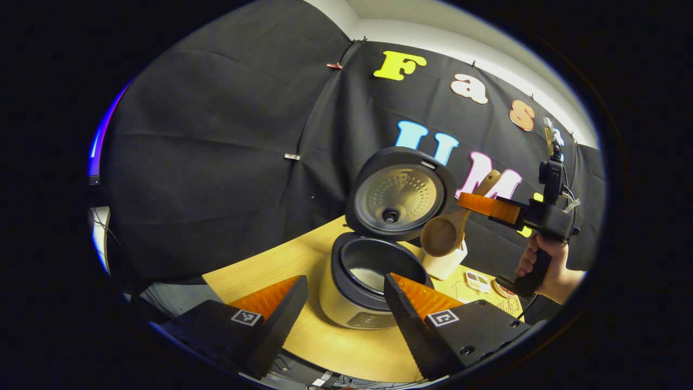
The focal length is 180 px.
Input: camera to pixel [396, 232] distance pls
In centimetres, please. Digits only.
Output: 41.6
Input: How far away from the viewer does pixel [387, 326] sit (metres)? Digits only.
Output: 0.234
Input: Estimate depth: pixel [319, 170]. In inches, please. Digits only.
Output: 36.7
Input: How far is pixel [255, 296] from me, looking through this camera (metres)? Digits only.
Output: 0.090
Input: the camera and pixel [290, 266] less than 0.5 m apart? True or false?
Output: True
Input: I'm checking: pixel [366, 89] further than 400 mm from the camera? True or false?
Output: True
